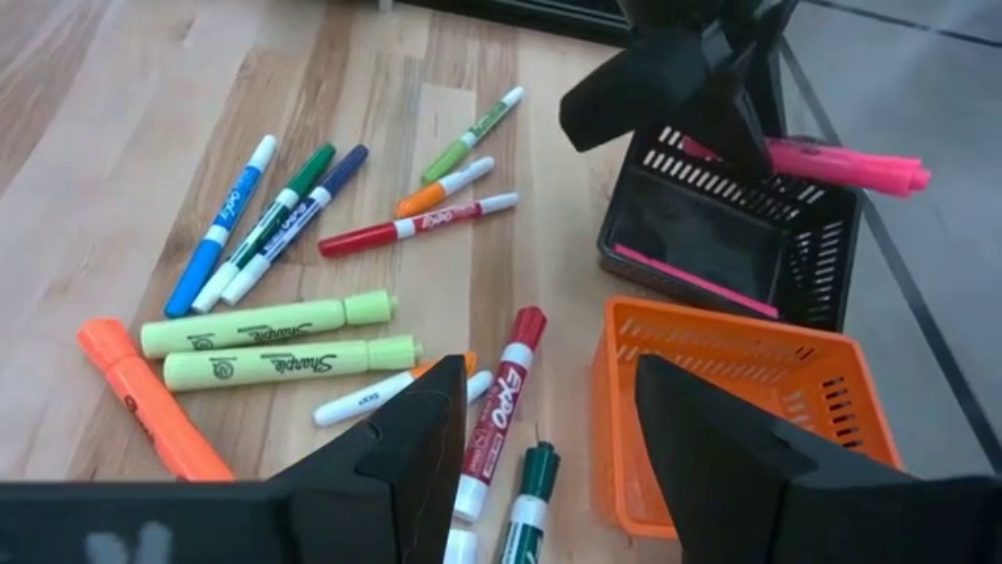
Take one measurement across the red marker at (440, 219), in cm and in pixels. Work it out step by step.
Real size ~ 13.4 cm
Edges: (320, 250), (518, 200)
Apparent size = sqrt((518 - 320)**2 + (250 - 200)**2) = 204 px
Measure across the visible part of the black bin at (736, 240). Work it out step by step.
Real size ~ 15.6 cm
Edges: (614, 194), (850, 272)
Apparent size = sqrt((850 - 614)**2 + (272 - 194)**2) = 249 px
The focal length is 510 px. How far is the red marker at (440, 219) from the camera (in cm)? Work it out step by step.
Distance = focal length * real size / apparent size = 510 * 13.4 / 204 = 33.5 cm
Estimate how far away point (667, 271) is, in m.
0.316
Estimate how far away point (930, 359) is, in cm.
157.1
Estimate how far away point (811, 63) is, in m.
2.449
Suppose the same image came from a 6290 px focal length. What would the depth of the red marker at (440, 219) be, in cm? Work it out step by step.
Distance = focal length * real size / apparent size = 6290 * 13.4 / 204 = 413.2 cm
